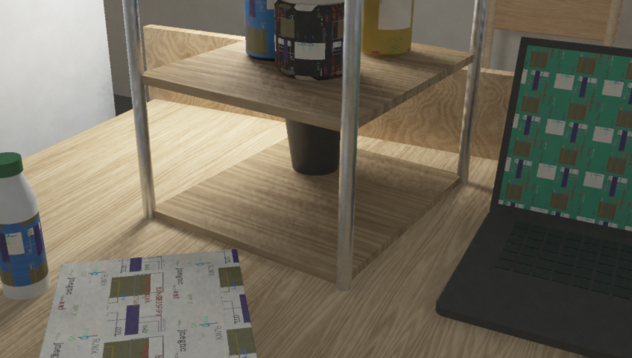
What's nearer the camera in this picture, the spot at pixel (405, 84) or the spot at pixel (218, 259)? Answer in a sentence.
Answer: Weighing the spot at pixel (405, 84) against the spot at pixel (218, 259) for camera distance, the nearer is the spot at pixel (218, 259).
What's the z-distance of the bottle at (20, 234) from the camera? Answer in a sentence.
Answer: Seen from the camera, the bottle at (20, 234) lies at a depth of 66.1 centimeters.
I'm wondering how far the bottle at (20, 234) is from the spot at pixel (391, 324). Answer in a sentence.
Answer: The vector from the spot at pixel (391, 324) to the bottle at (20, 234) has a length of 35.4 centimeters.
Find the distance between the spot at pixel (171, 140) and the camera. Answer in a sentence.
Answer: The distance between the lens and the spot at pixel (171, 140) is 106.8 centimeters.
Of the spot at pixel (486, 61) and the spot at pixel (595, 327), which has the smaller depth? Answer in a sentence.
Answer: Looking at the spot at pixel (486, 61) and the spot at pixel (595, 327), what sits nearer the lens is the spot at pixel (595, 327).
